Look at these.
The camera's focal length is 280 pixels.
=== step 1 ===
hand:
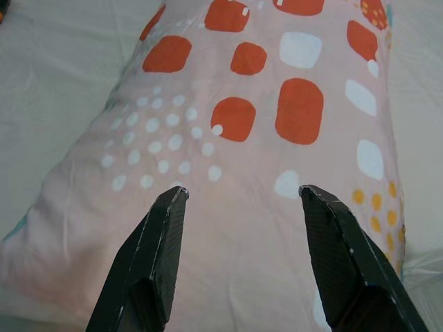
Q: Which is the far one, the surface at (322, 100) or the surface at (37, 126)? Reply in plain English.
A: Out of the surface at (322, 100) and the surface at (37, 126), the one further from the camera is the surface at (37, 126).
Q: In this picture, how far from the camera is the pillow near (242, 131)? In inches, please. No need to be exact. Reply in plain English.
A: As far as I can tell, the pillow near (242, 131) is 10 inches from the camera.
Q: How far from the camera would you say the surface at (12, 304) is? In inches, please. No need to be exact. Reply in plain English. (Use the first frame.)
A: The surface at (12, 304) has a depth from the camera of 9 inches.
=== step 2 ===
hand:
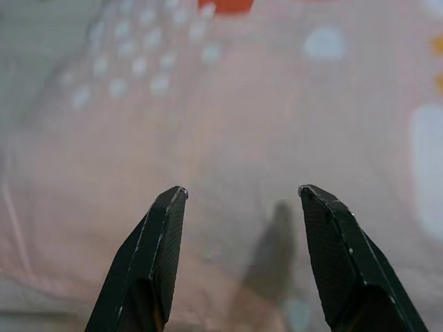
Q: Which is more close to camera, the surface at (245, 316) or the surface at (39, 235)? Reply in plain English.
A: Out of the surface at (245, 316) and the surface at (39, 235), closest to the camera is the surface at (245, 316).
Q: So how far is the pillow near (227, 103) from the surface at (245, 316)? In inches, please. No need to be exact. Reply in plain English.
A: The pillow near (227, 103) and the surface at (245, 316) are 4 inches apart.
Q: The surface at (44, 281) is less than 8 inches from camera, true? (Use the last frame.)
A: Yes.
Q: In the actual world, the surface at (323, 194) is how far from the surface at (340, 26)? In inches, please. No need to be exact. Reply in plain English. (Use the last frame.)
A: Going straight from the surface at (323, 194) to the surface at (340, 26) covers 5 inches.
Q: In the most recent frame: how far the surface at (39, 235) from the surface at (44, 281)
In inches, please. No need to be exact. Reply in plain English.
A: The 3D distance between the surface at (39, 235) and the surface at (44, 281) comes to 1 inch.
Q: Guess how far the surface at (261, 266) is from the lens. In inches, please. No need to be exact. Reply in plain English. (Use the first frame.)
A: From where the picture was taken, the surface at (261, 266) is about 9 inches away.
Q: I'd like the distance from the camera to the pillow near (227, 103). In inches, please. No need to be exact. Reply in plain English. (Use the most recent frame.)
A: The estimated depth of the pillow near (227, 103) from the camera is 6 inches.
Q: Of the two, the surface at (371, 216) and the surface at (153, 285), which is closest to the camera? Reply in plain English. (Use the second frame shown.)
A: From the camera's viewpoint, the closer of the surface at (371, 216) and the surface at (153, 285) is the surface at (153, 285).
